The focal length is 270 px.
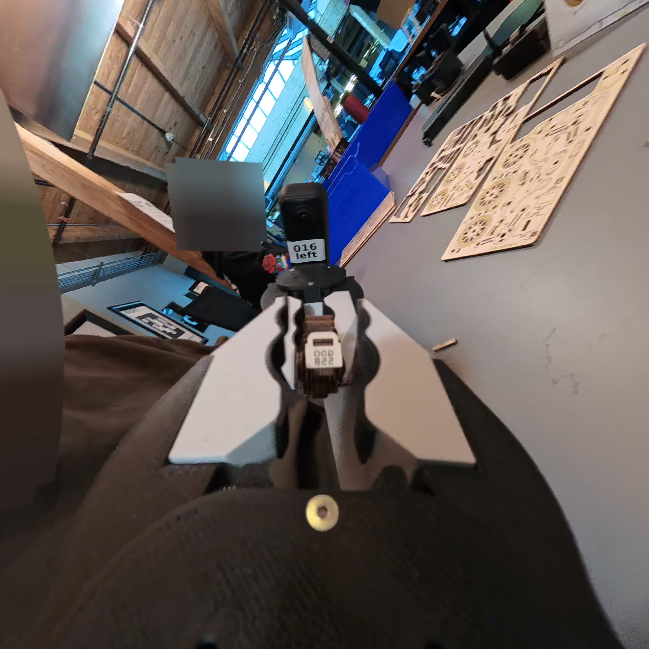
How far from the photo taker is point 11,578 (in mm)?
156

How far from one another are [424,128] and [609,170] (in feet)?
1.546

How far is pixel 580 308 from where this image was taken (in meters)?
0.138

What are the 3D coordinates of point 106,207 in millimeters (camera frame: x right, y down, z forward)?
(-1447, -780, 1809)

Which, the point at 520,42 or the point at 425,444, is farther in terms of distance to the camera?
the point at 520,42

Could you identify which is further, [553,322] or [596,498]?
[553,322]

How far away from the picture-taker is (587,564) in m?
0.093

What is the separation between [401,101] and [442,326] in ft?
3.108

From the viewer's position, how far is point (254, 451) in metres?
0.067

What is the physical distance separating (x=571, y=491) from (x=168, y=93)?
19.840 feet

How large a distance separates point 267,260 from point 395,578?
1.197m

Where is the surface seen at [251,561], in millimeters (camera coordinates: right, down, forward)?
(-12, 38, 44)

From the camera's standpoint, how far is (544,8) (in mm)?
383

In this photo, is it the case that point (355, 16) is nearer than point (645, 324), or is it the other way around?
point (645, 324)

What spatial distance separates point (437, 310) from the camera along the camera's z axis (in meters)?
0.235

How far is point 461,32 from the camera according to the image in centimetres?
197.8

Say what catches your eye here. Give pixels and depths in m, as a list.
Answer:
- model [321,354]: 0.123 m

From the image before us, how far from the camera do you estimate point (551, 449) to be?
11.8 cm
